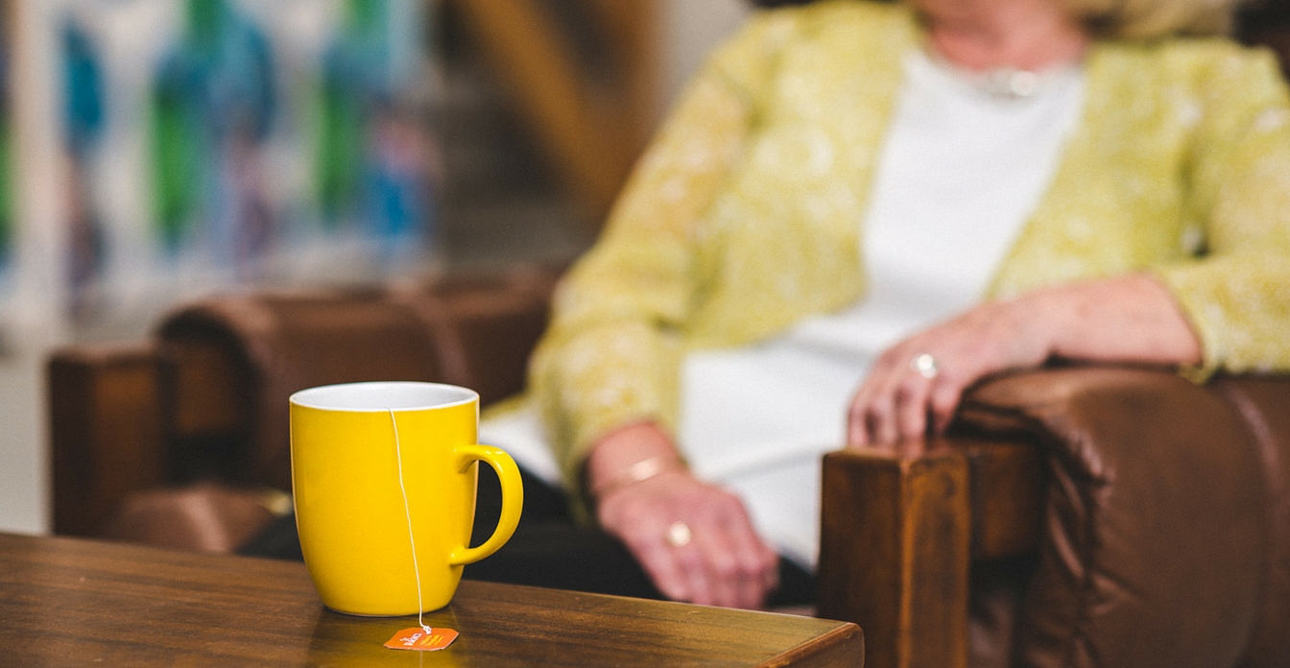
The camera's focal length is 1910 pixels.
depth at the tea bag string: 87.2 centimeters
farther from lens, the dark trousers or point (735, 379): Point (735, 379)
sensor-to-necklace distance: 147.6 centimeters
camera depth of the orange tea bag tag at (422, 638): 84.8 centimeters
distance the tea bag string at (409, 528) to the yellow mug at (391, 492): 1.9 centimeters
